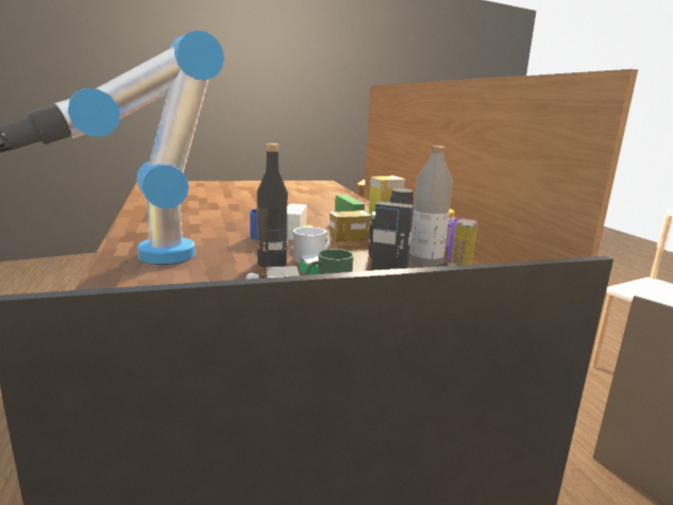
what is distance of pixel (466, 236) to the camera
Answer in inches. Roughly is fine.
about 45 inches

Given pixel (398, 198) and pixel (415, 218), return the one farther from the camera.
pixel (398, 198)

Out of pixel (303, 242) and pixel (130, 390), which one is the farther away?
pixel (303, 242)

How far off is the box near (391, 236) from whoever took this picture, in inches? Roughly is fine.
about 44 inches

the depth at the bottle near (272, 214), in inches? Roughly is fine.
about 45 inches

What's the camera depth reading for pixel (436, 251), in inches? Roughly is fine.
about 46 inches

